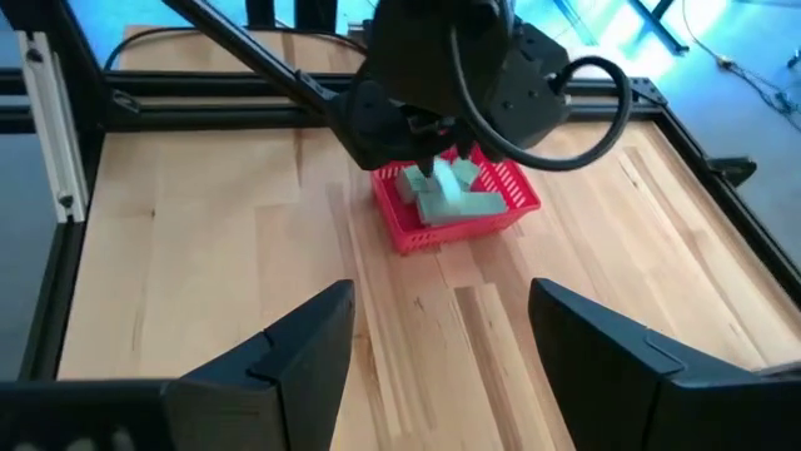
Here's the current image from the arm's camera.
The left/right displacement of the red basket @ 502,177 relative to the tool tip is 8.9 centimeters to the right.
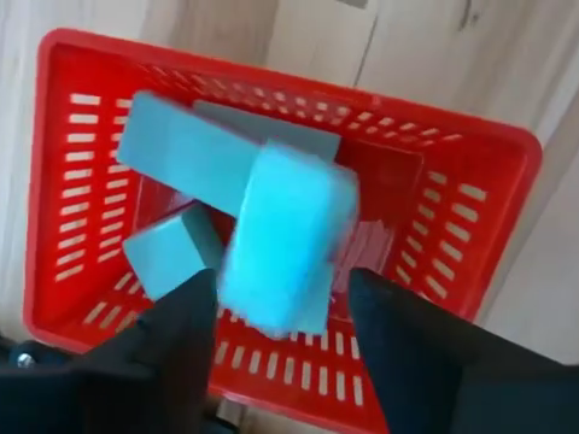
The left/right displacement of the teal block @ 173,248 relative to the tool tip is 4.3 centimeters to the left.
